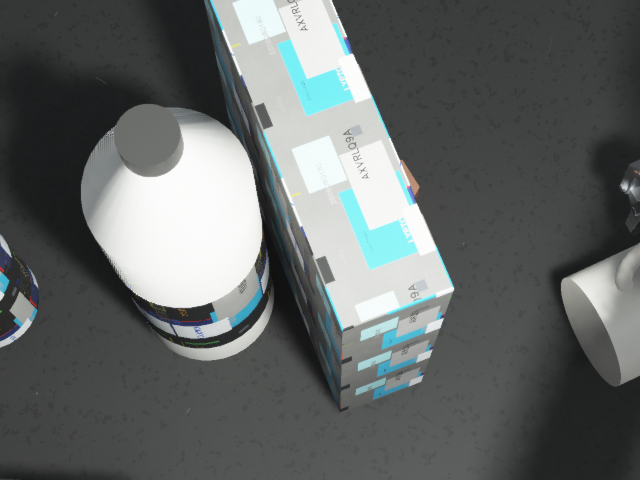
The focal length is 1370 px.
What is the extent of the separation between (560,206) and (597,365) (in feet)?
0.415

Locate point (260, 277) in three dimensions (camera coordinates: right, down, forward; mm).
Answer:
(-35, 22, 801)

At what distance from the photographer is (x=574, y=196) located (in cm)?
93.1

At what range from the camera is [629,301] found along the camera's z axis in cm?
80.5

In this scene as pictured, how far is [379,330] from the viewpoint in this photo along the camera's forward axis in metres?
0.675

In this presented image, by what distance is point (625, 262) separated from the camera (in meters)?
0.790

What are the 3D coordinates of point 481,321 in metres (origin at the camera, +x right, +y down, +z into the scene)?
(0.107, 0.054, 0.908)

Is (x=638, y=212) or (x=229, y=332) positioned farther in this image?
(x=229, y=332)

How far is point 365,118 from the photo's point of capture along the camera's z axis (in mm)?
670

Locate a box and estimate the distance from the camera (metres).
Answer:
(332,194), 0.660 metres

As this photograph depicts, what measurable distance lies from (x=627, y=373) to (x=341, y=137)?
26.2cm

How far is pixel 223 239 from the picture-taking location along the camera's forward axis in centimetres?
67.7

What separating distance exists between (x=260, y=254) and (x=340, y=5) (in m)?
0.271

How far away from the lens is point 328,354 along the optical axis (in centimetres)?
79.3

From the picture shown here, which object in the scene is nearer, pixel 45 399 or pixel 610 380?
pixel 610 380

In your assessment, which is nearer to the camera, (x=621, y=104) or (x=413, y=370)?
(x=413, y=370)

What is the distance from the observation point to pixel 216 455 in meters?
0.886

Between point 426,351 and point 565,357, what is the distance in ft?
0.497
